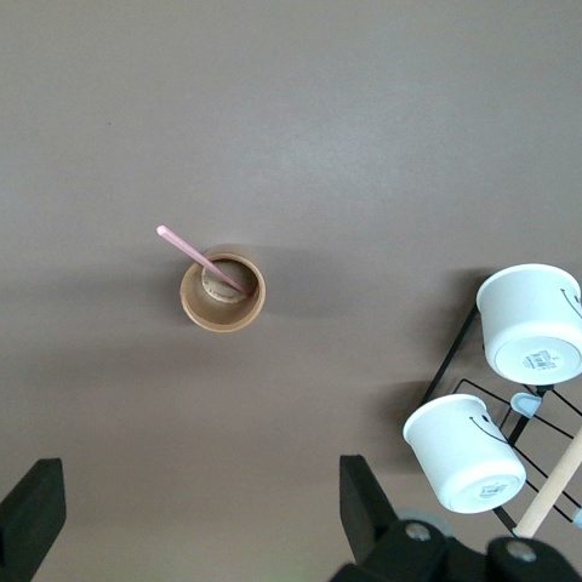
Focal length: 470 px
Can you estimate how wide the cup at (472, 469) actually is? roughly 83 mm
